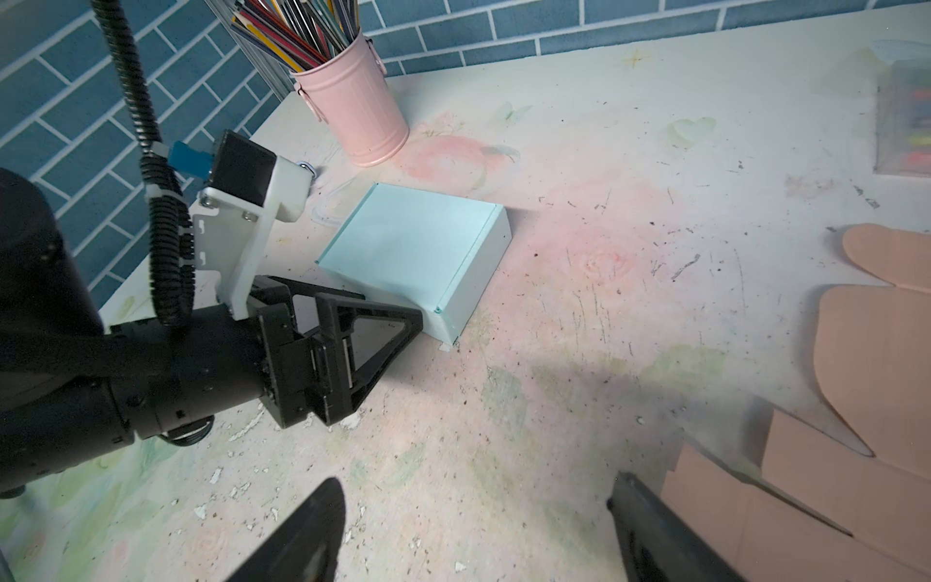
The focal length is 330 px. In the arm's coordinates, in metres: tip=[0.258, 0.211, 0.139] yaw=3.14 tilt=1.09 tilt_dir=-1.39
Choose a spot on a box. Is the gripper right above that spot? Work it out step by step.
Box: at (417, 241)
Spot straight below the gripper: (540, 516)
Error right in the picture ≈ -0.074 m
Error up in the picture ≈ 0.186 m
Picture right, in the arm's axes = (cos(yaw), sin(yaw)) = (cos(3.14), sin(3.14)) = (-1.000, 0.002)
Picture up, in the arm's axes = (-sin(yaw), cos(yaw)) = (-0.002, -1.000)
Move = error right · picture right + error up · picture up = -0.074 · (-1.000, 0.002) + 0.186 · (-0.002, -1.000) = (0.074, -0.186) m
Goal = tip + move = (0.258, 0.211) + (0.074, -0.186) = (0.332, 0.025) m
Distance to move = √(0.074² + (-0.186)²) = 0.200 m
Lined up (within 0.02 m)? 0.200 ≥ 0.02, so no
